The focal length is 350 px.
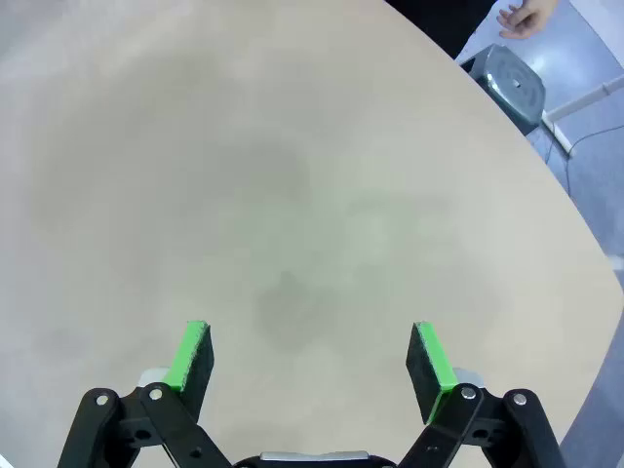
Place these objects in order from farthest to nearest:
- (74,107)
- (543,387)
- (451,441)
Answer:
(543,387) > (74,107) > (451,441)

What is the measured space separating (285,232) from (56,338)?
8.06 inches

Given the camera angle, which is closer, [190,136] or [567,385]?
[190,136]

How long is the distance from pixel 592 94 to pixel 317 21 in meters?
1.57

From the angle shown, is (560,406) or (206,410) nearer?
(206,410)

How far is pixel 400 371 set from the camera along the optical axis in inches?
10.76

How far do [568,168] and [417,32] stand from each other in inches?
66.85

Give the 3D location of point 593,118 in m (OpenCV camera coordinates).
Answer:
(1.745, -0.778, 1.597)

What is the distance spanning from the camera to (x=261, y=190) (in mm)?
265

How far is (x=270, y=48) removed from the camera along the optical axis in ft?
0.91

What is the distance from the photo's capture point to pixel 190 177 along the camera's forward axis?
254 millimetres

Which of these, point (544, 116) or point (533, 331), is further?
point (544, 116)

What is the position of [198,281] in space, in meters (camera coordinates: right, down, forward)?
(-0.084, 0.028, 0.248)

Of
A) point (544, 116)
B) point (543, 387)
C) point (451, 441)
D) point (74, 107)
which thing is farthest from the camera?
point (544, 116)

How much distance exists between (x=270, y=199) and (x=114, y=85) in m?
0.17

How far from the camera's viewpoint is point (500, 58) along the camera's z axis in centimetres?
93.5

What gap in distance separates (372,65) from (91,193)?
10.60 inches

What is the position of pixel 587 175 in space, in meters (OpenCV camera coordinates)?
(1.523, -0.379, 1.511)

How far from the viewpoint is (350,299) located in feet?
0.89

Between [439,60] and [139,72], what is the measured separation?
29.0cm

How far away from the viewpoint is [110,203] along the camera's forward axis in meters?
0.24

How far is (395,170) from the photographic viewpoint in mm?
290

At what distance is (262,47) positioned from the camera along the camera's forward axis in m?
0.28
